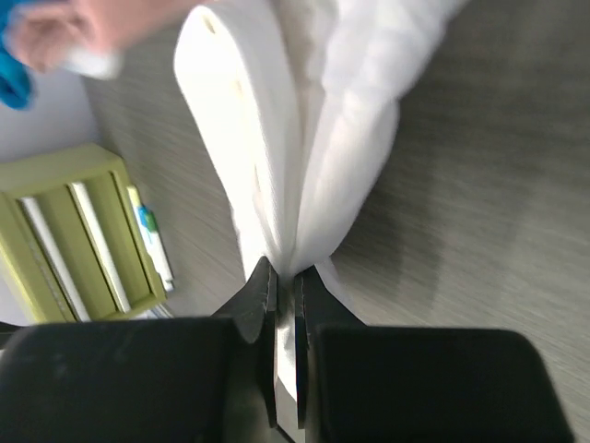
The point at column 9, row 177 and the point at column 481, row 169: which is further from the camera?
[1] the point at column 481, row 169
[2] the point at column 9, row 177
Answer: [2] the point at column 9, row 177
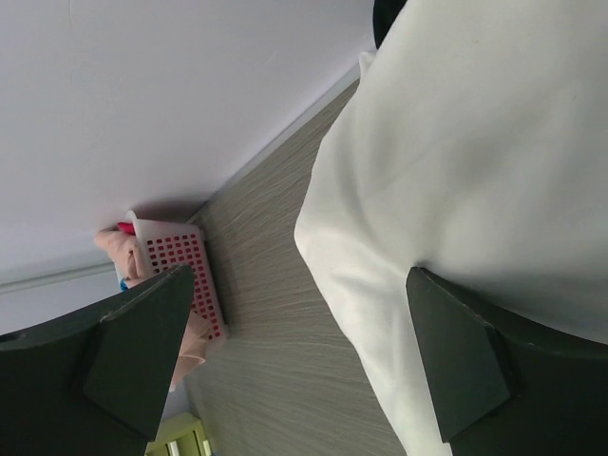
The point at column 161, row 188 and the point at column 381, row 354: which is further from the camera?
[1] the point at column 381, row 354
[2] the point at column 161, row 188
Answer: [2] the point at column 161, row 188
